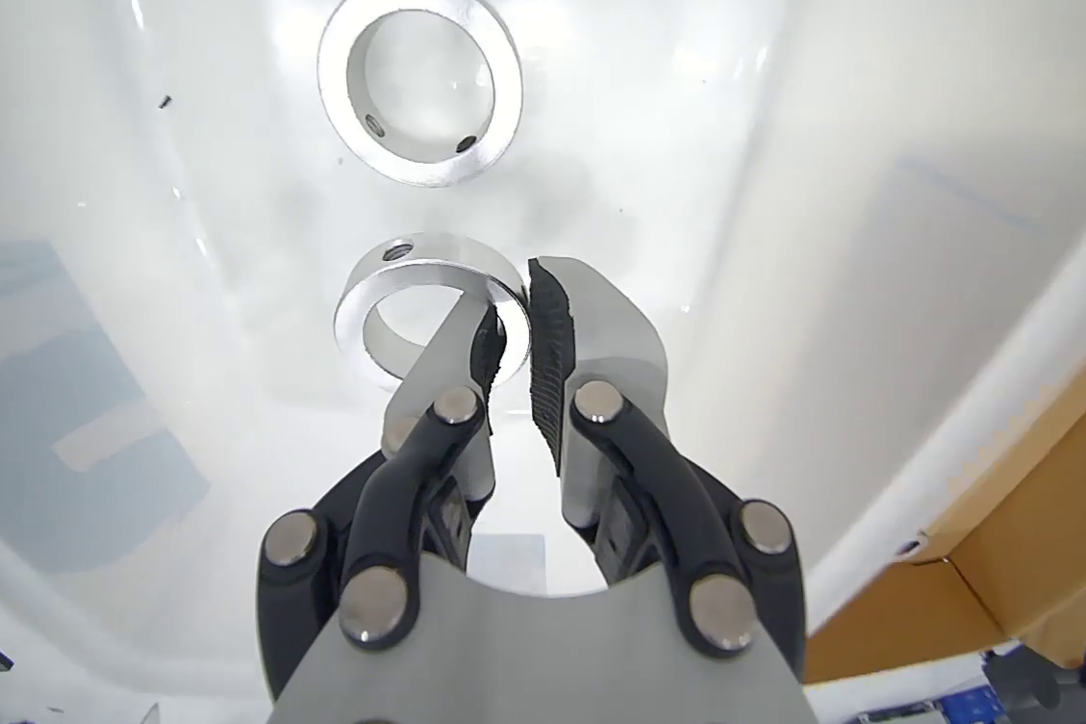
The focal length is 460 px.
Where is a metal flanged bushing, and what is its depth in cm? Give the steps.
Position in the image: (388, 150)
Edge pixels: (318, 80), (521, 80)
Size in pixels = 521 - 318 = 203 px
Real size ≈ 4.9 cm
Distance = focal length × real size / size in pixels = 460 × 4.9 / 203 = 11.1 cm
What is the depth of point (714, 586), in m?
0.058
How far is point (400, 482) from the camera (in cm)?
7.4
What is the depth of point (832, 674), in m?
0.282
